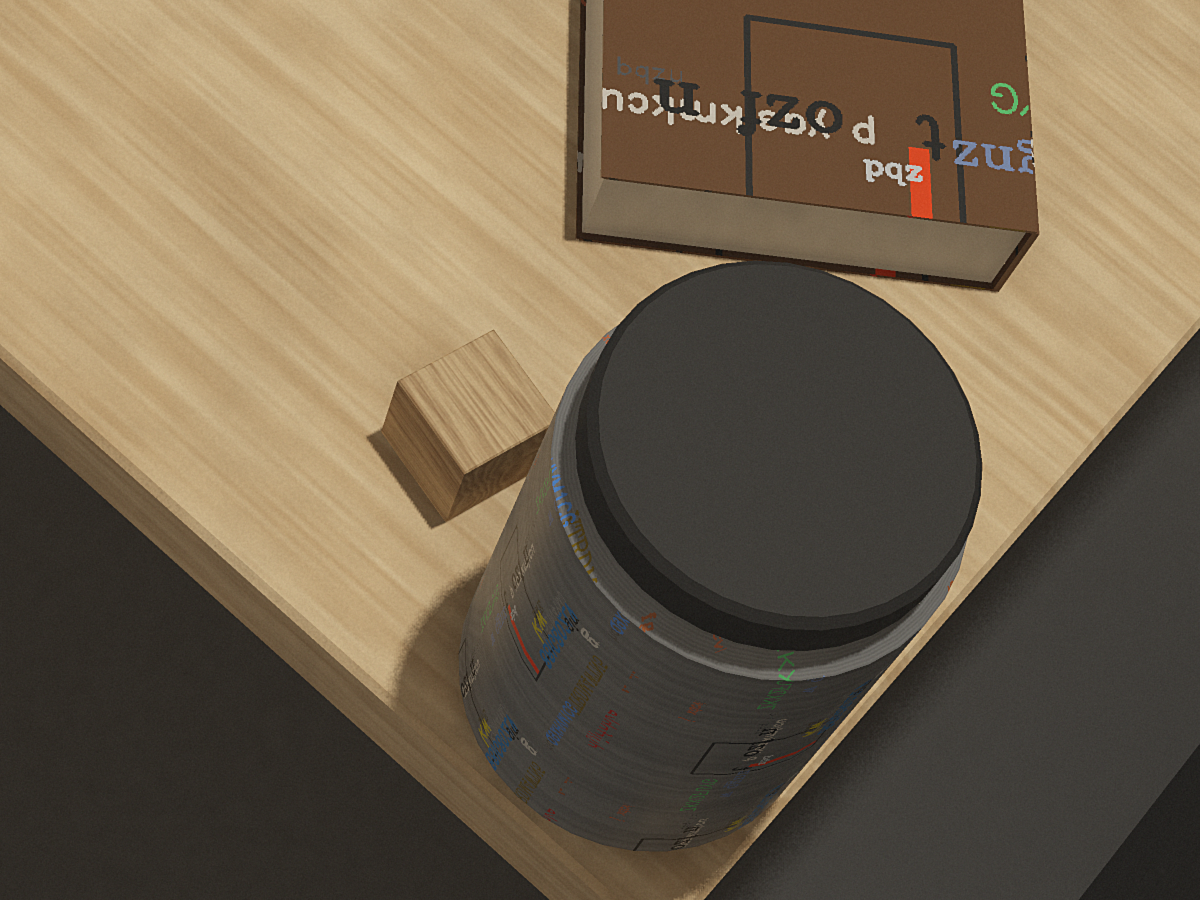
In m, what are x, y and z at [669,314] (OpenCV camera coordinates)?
(0.014, -0.027, 0.541)

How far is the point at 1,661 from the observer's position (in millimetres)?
1551

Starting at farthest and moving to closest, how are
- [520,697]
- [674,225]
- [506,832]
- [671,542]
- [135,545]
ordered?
1. [135,545]
2. [674,225]
3. [506,832]
4. [520,697]
5. [671,542]

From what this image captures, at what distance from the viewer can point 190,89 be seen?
0.704m

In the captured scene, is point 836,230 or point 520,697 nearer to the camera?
point 520,697

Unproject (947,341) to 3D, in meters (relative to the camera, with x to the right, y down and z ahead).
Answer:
(0.094, -0.029, 0.720)

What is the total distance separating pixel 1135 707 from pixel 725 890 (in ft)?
1.001

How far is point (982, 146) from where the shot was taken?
71.0 cm

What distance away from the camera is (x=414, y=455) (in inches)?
25.99

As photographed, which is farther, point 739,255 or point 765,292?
point 739,255

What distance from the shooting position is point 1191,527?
5.793ft

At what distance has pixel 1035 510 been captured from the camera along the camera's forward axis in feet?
2.309

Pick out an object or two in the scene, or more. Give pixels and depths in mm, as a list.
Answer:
- jar [717,553]: 519 mm

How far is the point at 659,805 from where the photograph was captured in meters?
0.602

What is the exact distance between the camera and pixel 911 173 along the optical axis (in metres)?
0.702

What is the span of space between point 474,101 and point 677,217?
0.066 m

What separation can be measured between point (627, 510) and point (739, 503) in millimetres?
23

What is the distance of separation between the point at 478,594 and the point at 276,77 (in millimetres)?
168
